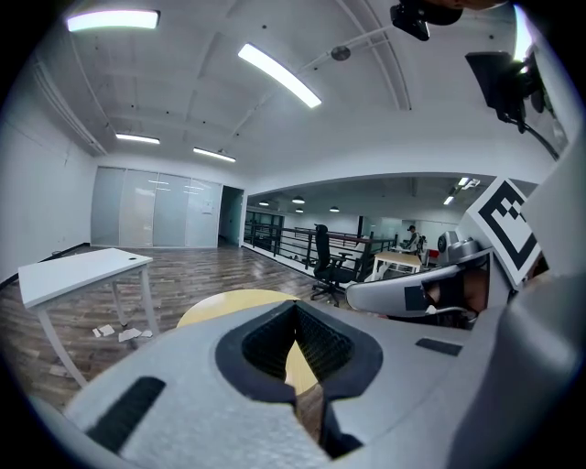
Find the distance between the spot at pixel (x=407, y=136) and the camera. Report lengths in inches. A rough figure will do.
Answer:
61 inches.
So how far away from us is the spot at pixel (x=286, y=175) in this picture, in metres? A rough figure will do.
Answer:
3.75 metres.
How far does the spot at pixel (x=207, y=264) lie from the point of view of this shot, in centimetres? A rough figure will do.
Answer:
298 centimetres.
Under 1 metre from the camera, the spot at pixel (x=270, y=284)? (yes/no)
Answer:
No.
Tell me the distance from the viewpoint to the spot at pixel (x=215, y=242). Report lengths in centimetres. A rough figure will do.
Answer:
468 centimetres.
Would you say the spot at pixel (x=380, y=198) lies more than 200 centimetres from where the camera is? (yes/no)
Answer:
Yes.
